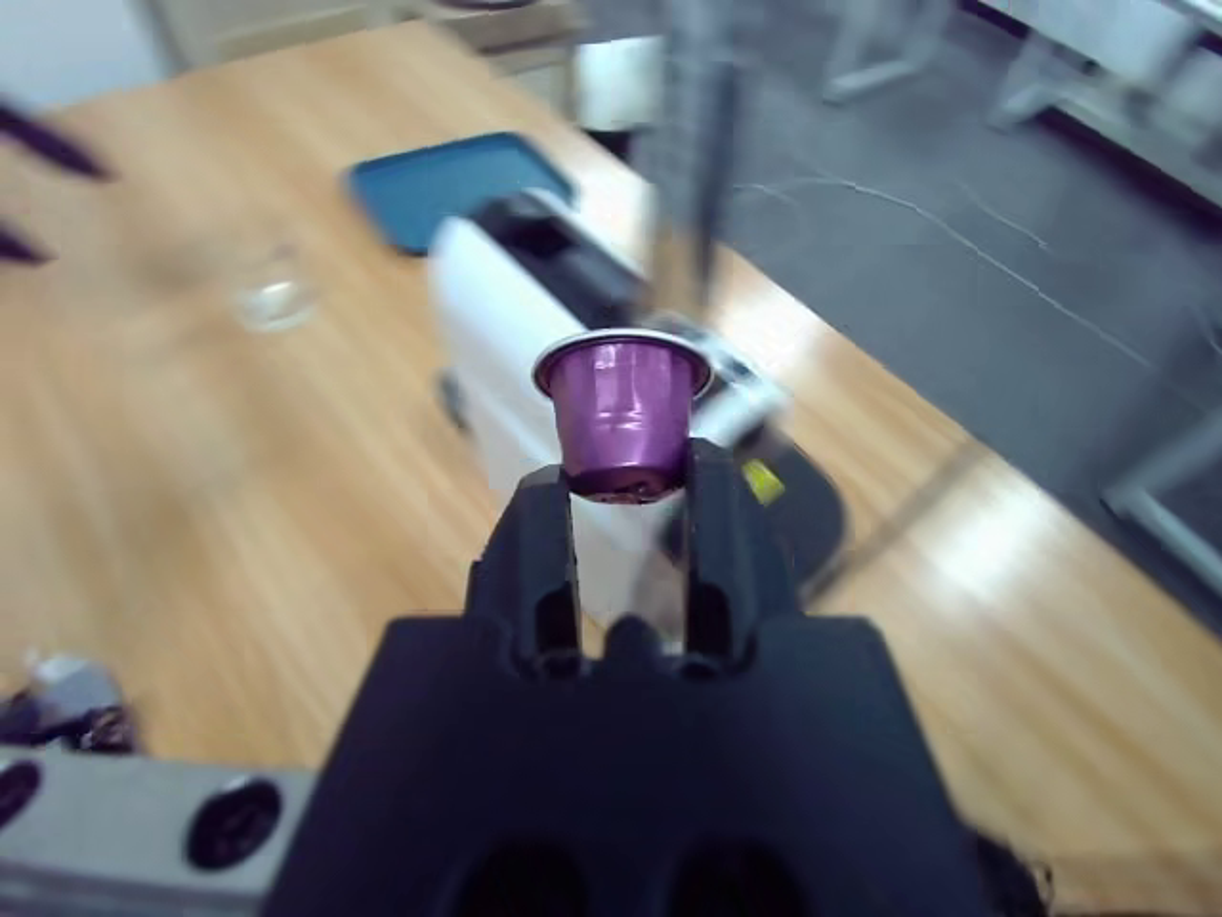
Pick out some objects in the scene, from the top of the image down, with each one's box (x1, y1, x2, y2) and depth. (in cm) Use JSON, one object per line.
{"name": "blue tray", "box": [349, 132, 575, 254], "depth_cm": 63.6}
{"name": "white coffee machine", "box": [430, 191, 787, 625], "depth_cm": 29.1}
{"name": "clear glass cup", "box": [235, 233, 317, 332], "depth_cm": 54.2}

